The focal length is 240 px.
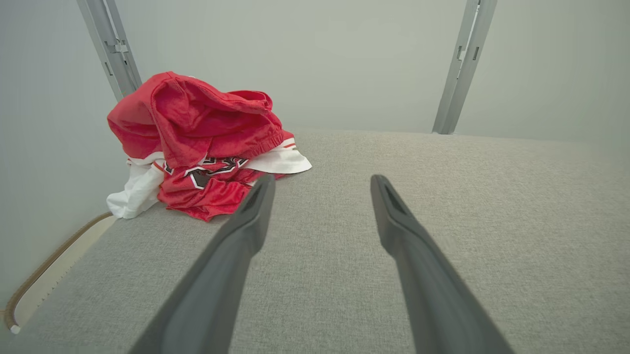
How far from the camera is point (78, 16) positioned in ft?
1.762

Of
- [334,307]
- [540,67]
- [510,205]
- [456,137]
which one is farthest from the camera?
[540,67]

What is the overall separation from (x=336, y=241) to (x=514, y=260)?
0.594 ft

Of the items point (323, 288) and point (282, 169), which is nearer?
point (323, 288)

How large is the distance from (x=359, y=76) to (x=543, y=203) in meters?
0.554

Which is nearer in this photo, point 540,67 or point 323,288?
point 323,288

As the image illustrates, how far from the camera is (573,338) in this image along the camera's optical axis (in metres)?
0.183

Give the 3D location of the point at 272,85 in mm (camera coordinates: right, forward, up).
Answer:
(-133, 757, 266)

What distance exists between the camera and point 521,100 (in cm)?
71.5

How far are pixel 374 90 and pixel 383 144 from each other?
1.179 feet

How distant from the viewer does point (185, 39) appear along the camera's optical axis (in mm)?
698

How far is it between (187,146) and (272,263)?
16.0cm

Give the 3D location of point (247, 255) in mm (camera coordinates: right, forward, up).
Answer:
(-21, 76, -27)

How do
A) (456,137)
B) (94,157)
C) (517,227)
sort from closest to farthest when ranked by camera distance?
(517,227) < (456,137) < (94,157)

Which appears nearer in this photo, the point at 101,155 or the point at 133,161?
the point at 133,161

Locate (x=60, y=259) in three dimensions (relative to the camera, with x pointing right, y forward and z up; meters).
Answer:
(-0.550, 0.488, -0.193)

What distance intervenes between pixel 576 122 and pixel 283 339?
1.058 m

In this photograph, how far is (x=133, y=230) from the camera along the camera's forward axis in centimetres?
29.1

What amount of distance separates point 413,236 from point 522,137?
971 millimetres

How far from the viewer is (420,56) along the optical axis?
2.223 ft

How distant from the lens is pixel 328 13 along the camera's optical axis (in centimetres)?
63.6

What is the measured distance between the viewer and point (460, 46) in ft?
2.148

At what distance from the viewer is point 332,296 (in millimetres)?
216
